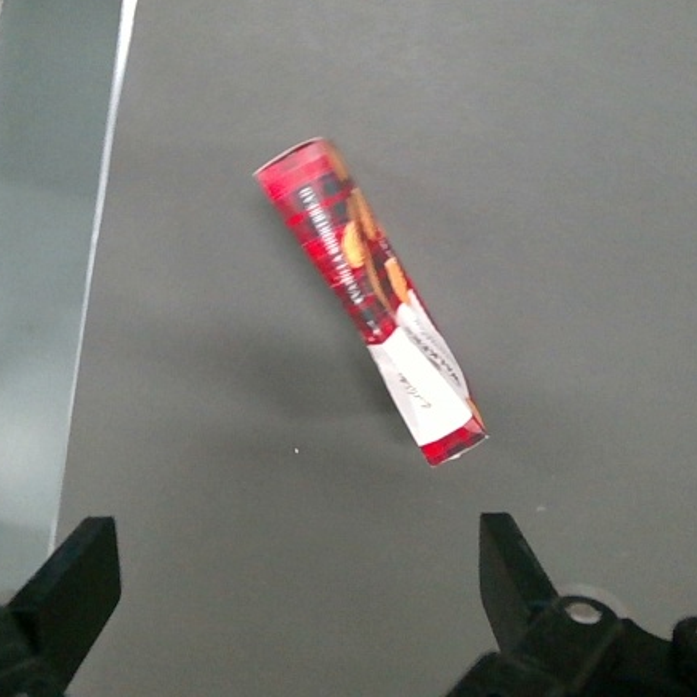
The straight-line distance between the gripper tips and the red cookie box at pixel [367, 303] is 21.0 cm.
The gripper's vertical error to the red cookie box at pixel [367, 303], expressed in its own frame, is 3.0 cm up.
